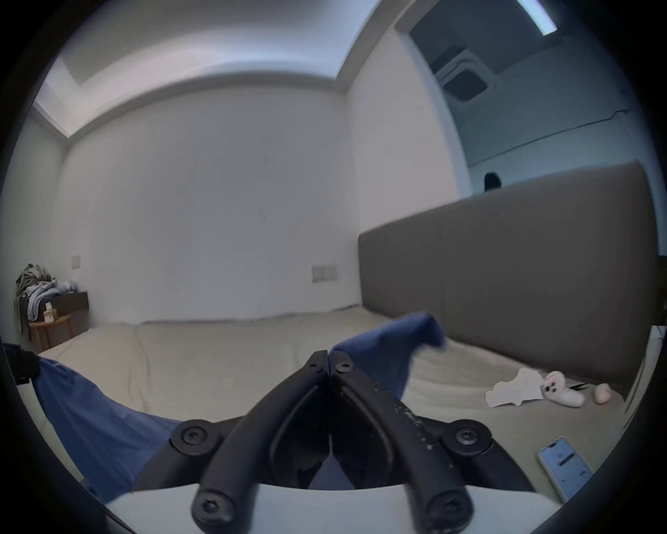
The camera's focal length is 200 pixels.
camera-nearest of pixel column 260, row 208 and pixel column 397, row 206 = pixel column 397, row 206
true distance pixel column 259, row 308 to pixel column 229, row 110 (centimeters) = 151.3
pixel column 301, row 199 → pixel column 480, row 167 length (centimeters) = 458.4
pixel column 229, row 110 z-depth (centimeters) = 106.1
